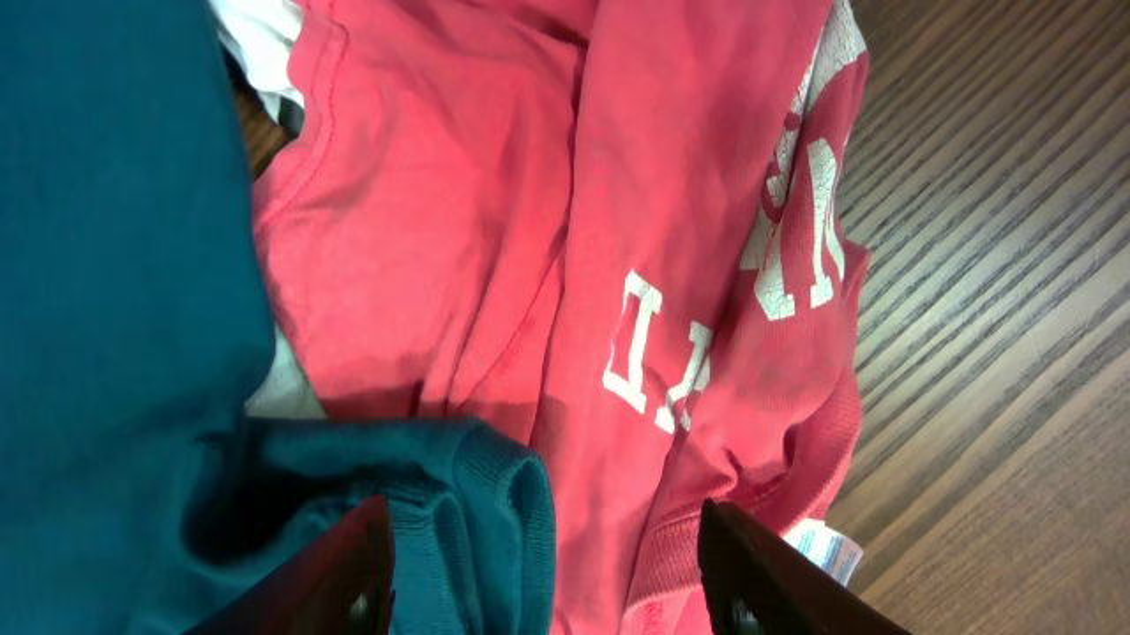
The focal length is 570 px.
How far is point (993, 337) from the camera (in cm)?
20.4
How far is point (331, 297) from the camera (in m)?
0.176
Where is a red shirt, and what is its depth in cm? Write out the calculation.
Location: (562, 265)
Edges: (279, 316), (855, 316)
Span in the image = 855 − 279 = 576 px
Physical span ≈ 17.4 cm
Distance from the camera = focal length × physical span ÷ span in the image = 570 × 17.4 ÷ 576 = 17.2 cm
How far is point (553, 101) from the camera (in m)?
0.167
